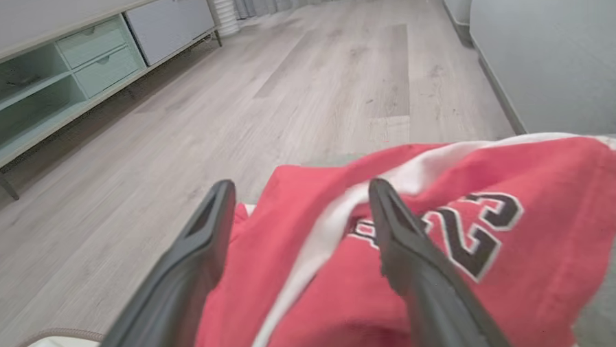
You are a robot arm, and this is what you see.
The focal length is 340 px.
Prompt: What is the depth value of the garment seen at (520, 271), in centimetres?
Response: 11.6 centimetres

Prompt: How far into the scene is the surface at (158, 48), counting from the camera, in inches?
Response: 78.3 inches

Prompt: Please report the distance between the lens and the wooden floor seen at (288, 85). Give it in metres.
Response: 1.632 metres

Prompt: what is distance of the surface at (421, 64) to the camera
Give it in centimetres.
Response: 148.1 centimetres

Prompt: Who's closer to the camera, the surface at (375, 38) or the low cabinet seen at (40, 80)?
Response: the low cabinet seen at (40, 80)

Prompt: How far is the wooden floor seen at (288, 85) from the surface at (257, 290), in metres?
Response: 1.585 metres

